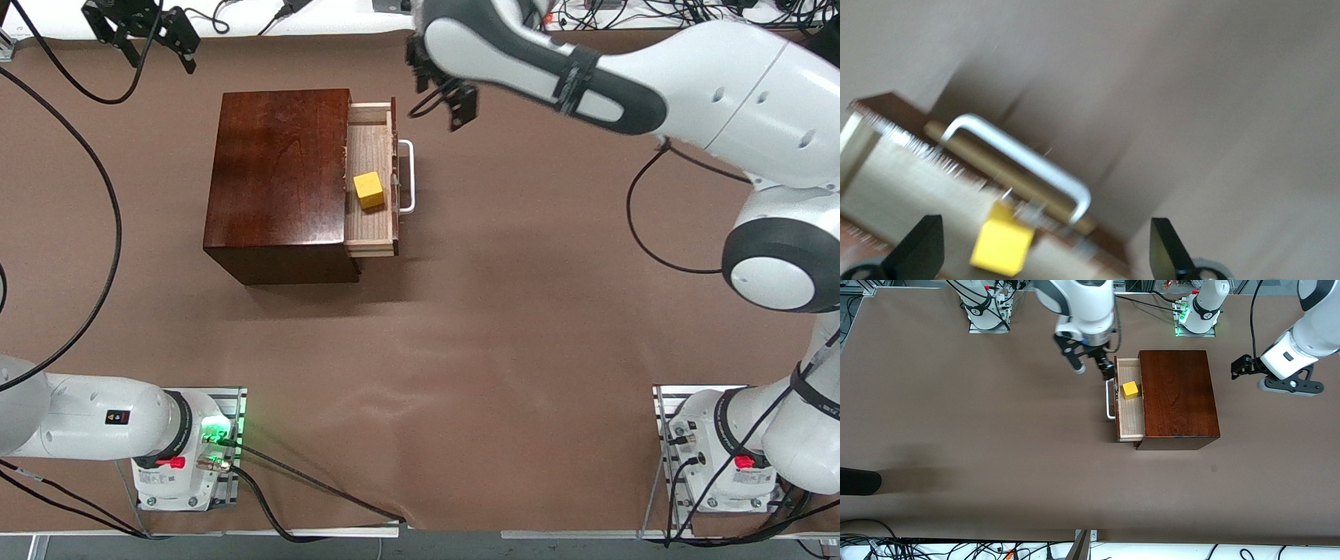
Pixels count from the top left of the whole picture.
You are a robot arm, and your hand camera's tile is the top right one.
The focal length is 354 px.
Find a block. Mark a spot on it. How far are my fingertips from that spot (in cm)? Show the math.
Where the fingertips would meet: at (1050, 227), depth ≈ 16.4 cm
Block: at (1001, 241), depth ≈ 36.2 cm
Ahead = object depth - fingertip depth = 36.2 - 16.4 = 19.8 cm
Right of the fingertips ≈ -6.3 cm
Down from the fingertips ≈ 8.8 cm
Distance = sqrt(ahead^2 + right^2 + down^2) = sqrt(19.8^2 + (-6.3)^2 + 8.8^2) = 22.6 cm
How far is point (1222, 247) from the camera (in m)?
0.540
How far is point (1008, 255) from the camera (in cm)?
36.7
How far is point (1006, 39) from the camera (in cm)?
48.8
